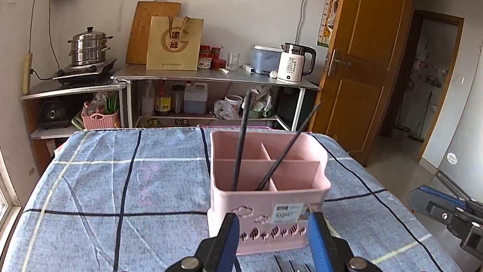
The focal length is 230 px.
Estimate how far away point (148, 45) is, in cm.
103.8
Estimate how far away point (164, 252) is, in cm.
26.5
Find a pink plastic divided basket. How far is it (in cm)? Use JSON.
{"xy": [272, 215], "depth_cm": 27.7}
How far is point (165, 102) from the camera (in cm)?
136.8
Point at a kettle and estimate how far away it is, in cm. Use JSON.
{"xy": [293, 55], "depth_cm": 121.3}
